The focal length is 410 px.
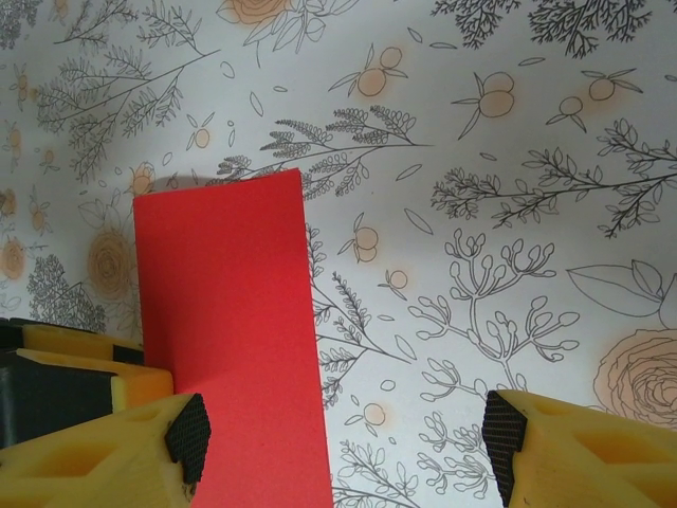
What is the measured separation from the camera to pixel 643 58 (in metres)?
0.120

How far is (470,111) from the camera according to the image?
0.143 m

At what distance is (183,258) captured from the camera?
203 millimetres

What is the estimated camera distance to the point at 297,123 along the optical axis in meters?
0.175

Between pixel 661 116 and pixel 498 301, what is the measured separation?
72 mm

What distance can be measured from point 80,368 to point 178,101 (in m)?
0.132

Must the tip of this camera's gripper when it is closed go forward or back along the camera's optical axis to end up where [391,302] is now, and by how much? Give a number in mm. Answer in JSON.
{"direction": "forward", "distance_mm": 65}

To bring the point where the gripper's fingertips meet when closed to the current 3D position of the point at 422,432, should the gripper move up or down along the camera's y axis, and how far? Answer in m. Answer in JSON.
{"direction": "down", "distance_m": 0.032}

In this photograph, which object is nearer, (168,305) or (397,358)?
(397,358)

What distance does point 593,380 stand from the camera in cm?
12.8

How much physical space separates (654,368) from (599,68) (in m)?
0.092

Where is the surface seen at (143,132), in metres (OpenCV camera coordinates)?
(-0.106, -0.064, 0.219)

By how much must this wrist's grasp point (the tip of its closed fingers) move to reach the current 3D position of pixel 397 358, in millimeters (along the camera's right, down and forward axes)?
(20, 4, 65)

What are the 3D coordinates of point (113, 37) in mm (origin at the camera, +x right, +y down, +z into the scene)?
(-127, -120, 227)

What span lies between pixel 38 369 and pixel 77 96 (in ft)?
0.578

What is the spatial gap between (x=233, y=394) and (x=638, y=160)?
0.183 m

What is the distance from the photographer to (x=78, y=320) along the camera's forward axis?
0.251 m

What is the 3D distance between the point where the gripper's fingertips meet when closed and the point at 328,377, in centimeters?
8.1

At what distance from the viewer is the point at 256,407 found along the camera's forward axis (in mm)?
190

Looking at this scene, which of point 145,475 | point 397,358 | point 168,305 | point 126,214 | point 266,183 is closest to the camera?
point 145,475

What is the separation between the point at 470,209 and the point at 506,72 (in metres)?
0.047

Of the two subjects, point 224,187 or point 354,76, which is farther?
point 224,187

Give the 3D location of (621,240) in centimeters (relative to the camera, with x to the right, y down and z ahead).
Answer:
(8.5, -0.4, 12.4)

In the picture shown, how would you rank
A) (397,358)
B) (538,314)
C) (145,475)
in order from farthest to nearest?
(397,358), (538,314), (145,475)

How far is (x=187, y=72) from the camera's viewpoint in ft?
0.664

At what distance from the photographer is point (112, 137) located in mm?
230

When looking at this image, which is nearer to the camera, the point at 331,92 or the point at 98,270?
the point at 331,92
